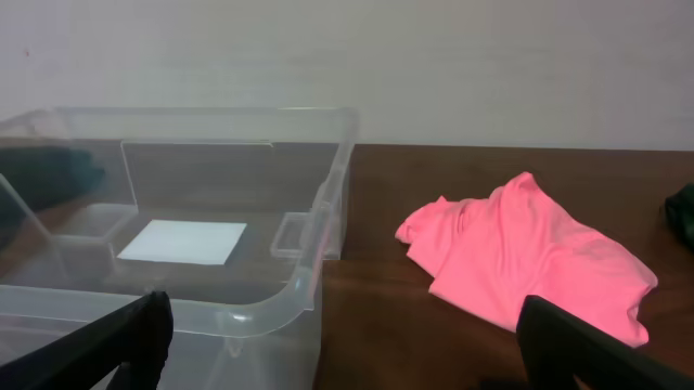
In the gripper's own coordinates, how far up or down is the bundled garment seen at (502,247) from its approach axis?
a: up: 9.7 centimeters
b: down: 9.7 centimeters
b
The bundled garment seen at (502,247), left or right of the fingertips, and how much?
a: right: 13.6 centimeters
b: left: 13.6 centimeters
a
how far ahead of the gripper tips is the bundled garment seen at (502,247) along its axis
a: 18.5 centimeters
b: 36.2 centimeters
a
